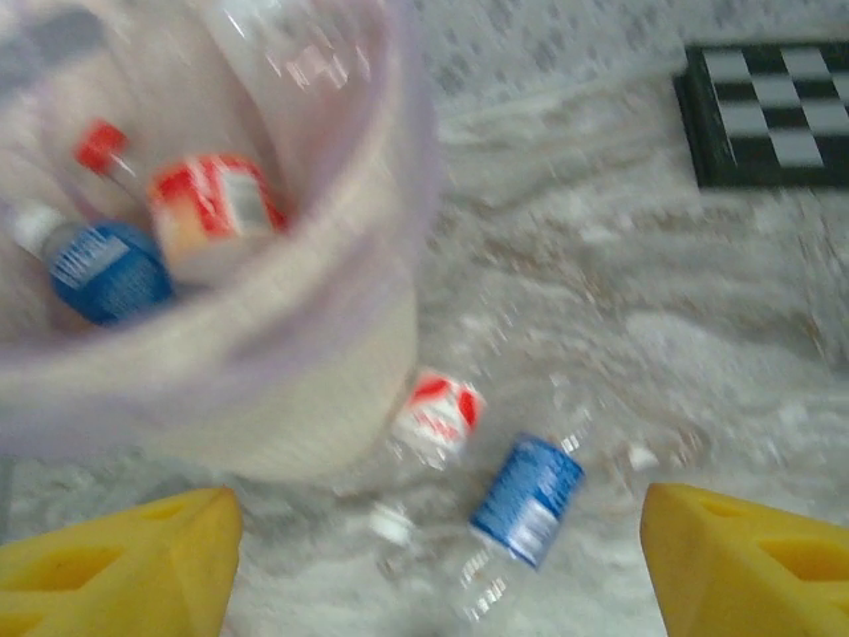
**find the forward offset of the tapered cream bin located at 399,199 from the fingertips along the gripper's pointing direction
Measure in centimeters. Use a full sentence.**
The approach-axis offset between the TCP and the tapered cream bin located at 399,199 is 13.8 cm.

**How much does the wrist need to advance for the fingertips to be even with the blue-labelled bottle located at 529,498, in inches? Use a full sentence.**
Only counting the approach direction, the blue-labelled bottle located at 529,498 is forward of the fingertip plane by 7.8 in.

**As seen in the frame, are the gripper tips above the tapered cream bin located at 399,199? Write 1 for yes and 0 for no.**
0.

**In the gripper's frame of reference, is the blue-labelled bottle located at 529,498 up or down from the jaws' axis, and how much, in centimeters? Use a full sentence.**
In the gripper's own frame, the vertical correction needed to align with the blue-labelled bottle located at 529,498 is 19.1 cm down.

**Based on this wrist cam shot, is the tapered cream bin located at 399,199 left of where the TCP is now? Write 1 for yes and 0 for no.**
1

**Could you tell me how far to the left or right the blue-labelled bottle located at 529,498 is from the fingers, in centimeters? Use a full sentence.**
Compared with the fingertips, the blue-labelled bottle located at 529,498 sits off to the side by 6.4 cm to the right.

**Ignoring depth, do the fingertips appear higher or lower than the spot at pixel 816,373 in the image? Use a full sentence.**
The fingertips are lower in the image.

